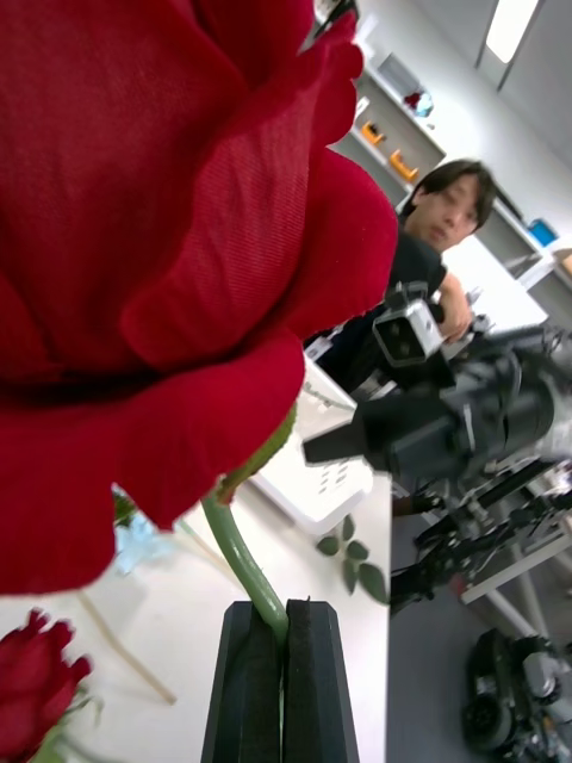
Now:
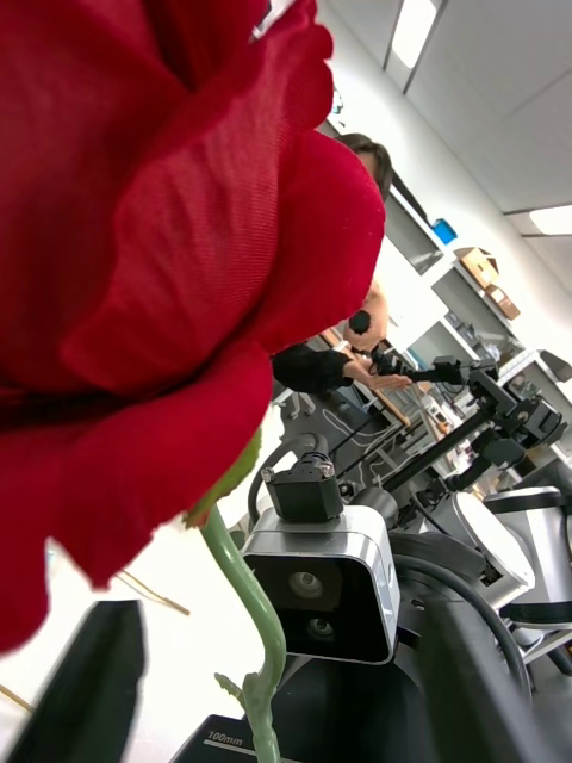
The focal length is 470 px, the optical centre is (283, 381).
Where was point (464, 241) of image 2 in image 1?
[564, 242]
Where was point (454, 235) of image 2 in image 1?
[554, 236]
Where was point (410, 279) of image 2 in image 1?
[505, 285]
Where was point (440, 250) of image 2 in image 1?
[537, 253]
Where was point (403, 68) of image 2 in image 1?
[498, 64]
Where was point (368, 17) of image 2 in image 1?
[461, 15]
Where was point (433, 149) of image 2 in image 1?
[530, 146]
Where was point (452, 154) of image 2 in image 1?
[552, 150]
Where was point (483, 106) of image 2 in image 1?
out of view
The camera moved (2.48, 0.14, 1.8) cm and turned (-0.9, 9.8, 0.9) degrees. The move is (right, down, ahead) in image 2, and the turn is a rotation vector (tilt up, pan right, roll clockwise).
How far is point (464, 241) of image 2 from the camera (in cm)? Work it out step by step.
In image 1: (564, 242)
Lens distortion: small
Corrected for the turn = (564, 242) rotated by (0.9, -9.8, -0.9) degrees = (463, 242)
Shift in x = 463 - 464 = -1 px, too small to triangulate
Depth ≈ 470.1 cm
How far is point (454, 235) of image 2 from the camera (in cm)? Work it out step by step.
In image 1: (554, 236)
Lens distortion: small
Corrected for the turn = (554, 236) rotated by (0.9, -9.8, -0.9) degrees = (454, 236)
Shift in y = 236 - 235 = 1 px, too small to triangulate
Depth ≈ 450.6 cm
